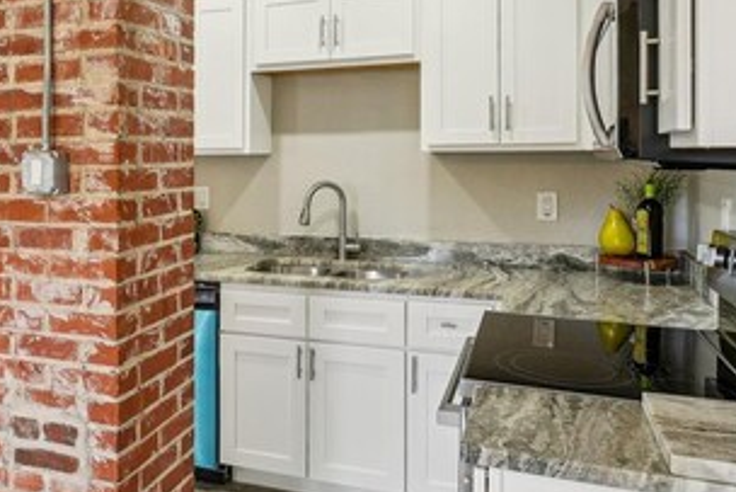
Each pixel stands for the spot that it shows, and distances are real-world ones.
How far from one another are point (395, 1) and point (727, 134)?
2.03m

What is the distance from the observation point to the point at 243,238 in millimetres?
3537

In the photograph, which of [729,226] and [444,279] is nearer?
[729,226]

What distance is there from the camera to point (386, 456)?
287 cm

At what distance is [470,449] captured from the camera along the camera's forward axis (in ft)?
4.23

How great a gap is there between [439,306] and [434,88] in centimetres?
90

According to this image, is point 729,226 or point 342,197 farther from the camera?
point 342,197

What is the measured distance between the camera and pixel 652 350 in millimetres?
1962

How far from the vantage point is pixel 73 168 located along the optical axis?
1.66 m

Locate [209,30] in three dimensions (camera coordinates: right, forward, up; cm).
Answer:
(-73, 317, 100)

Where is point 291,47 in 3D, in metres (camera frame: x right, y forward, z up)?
(-0.34, 3.09, 0.88)

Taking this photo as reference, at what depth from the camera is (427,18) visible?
2968mm

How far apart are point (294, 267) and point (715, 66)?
242 centimetres

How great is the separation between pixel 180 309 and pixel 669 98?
1.32 meters

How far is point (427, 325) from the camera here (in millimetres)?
2767

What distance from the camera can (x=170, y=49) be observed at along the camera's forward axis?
1873 mm

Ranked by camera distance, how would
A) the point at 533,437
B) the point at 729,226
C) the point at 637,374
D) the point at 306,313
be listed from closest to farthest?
the point at 533,437, the point at 637,374, the point at 729,226, the point at 306,313

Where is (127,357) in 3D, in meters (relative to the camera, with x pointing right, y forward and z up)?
(-0.60, 1.73, -0.27)

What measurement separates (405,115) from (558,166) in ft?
2.22

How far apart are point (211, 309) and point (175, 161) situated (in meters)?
1.13

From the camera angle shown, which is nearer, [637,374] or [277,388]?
[637,374]

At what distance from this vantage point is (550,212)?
3.26 meters

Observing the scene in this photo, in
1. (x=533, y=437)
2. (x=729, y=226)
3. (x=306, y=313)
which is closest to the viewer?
(x=533, y=437)
